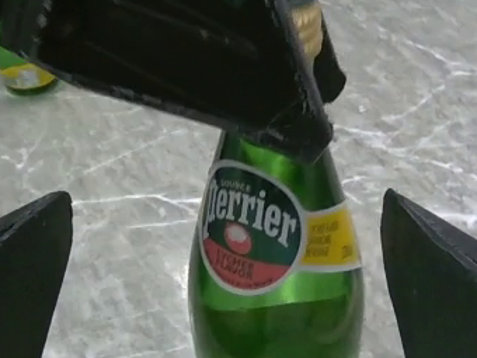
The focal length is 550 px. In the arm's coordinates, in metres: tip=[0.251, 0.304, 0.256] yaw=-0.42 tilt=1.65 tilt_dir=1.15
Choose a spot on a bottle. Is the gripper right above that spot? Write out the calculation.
Bottle: at (277, 268)
Spot straight below the gripper: (227, 276)
Gap right in the picture: about 0.016 m
Gap up in the picture: about -0.001 m
Picture right, in the arm's axes = (cos(yaw), sin(yaw)) = (cos(-0.42), sin(-0.42)) = (0.913, -0.408)
Picture up, in the arm's axes = (-sin(yaw), cos(yaw)) = (0.408, 0.913)
Move = gap right * picture right + gap up * picture up = 0.016 * (0.913, -0.408) + (-0.001) * (0.408, 0.913) = (0.014, -0.007) m
New position = tip + move = (0.251, 0.304) + (0.014, -0.007) = (0.265, 0.297) m
Distance to move = sqrt(0.014^2 + (-0.007)^2) = 0.016 m
Lined up (within 0.02 m)? 0.016 < 0.02, so yes
